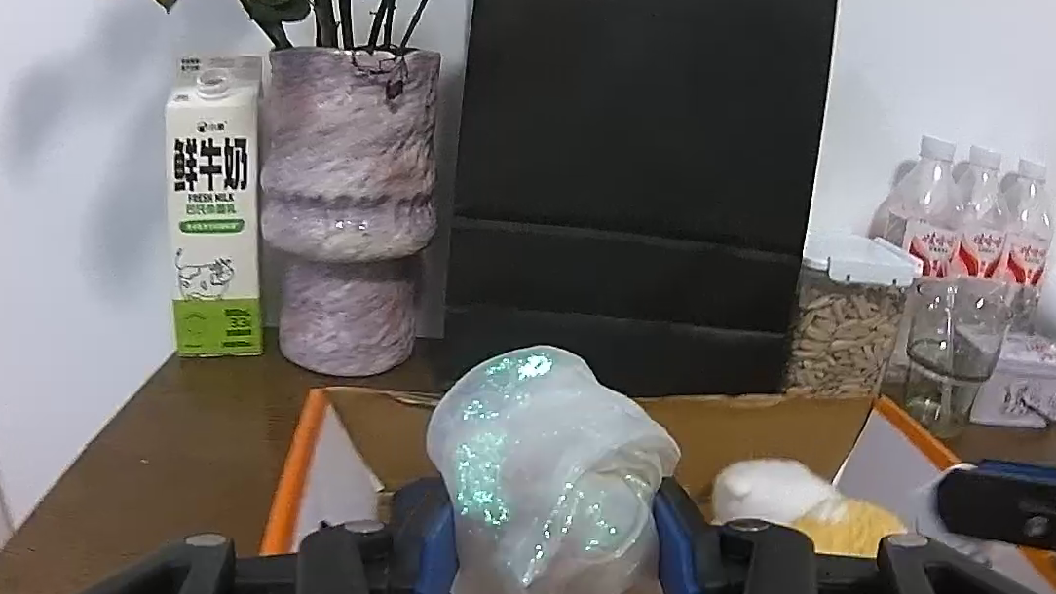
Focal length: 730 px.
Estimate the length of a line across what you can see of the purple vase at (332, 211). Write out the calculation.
Actual size ~ 12.7 cm
Opposite edges: (262, 210), (435, 214)
Size in the image = sqrt((435 - 262)**2 + (214 - 210)**2) = 173 px
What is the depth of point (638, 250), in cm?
51.3
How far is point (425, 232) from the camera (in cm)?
52.2
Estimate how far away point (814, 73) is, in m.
0.46
